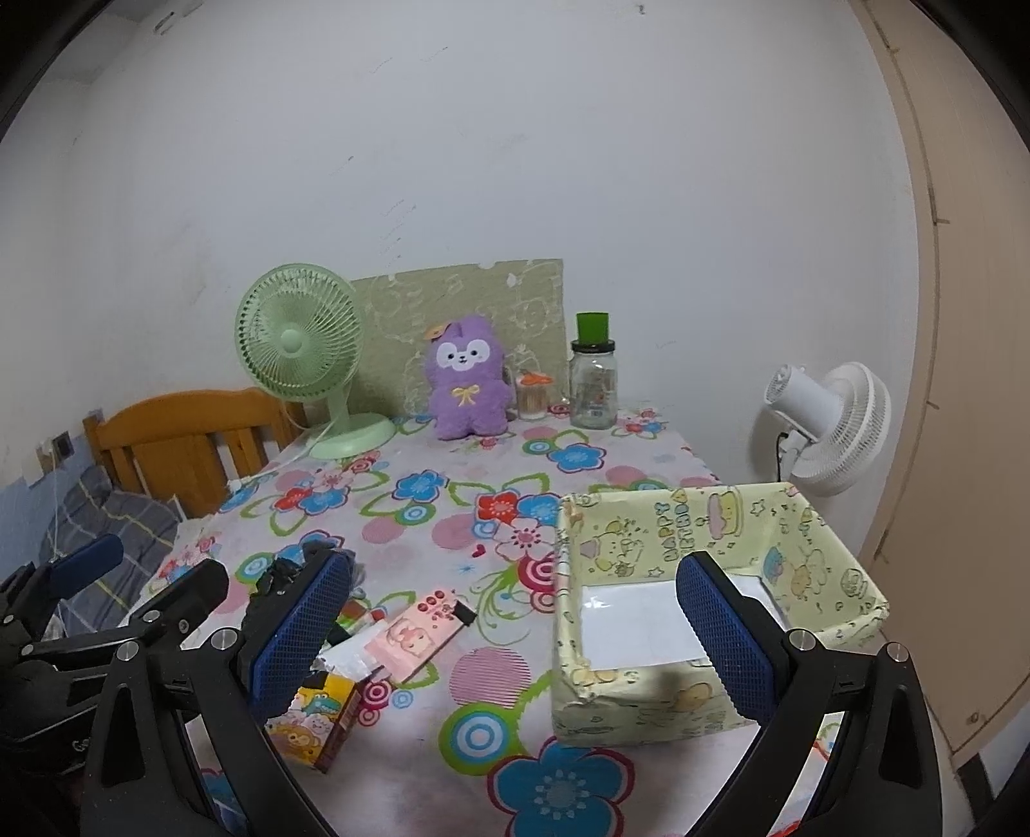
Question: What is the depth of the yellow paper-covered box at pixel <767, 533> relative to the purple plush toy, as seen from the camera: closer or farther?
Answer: closer

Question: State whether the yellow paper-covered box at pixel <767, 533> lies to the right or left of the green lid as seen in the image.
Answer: right

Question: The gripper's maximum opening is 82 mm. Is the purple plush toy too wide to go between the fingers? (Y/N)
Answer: Y

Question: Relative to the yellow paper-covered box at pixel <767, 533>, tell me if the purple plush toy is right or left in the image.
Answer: left

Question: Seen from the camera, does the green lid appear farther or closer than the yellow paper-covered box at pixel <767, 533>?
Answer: farther

